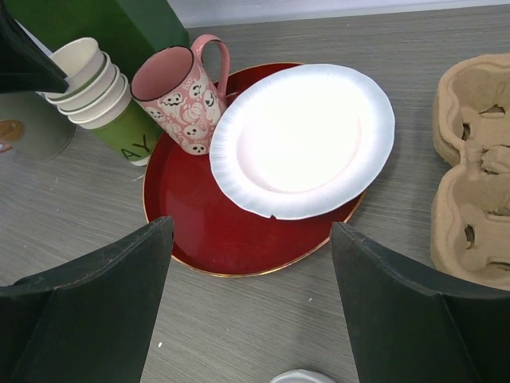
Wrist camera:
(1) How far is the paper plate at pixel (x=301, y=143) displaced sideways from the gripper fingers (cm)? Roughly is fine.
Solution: 6 centimeters right
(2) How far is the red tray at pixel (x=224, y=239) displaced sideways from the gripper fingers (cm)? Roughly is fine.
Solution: 3 centimeters left
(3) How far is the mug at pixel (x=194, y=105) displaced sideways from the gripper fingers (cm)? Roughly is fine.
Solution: 7 centimeters left
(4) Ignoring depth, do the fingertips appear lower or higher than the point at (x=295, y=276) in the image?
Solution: higher
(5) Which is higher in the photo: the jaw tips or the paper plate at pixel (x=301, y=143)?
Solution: the paper plate at pixel (x=301, y=143)
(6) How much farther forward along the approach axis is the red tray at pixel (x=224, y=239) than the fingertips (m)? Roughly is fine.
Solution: 0.11 meters
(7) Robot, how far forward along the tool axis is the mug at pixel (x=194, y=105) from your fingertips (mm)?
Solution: 225 millimeters
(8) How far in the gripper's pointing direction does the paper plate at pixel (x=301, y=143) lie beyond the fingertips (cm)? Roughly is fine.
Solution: 20 centimeters
